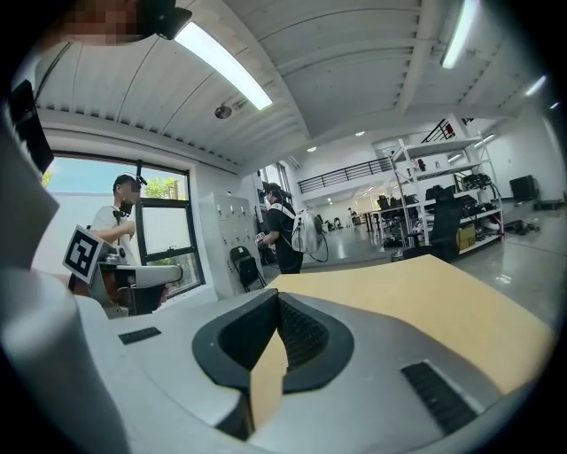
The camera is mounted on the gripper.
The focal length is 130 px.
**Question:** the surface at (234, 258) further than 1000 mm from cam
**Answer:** Yes

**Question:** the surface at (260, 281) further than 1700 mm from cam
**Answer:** Yes

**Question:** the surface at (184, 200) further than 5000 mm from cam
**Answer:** No

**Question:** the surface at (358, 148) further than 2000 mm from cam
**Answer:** Yes

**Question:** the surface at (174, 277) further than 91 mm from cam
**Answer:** Yes

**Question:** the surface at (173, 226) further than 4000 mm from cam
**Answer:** No

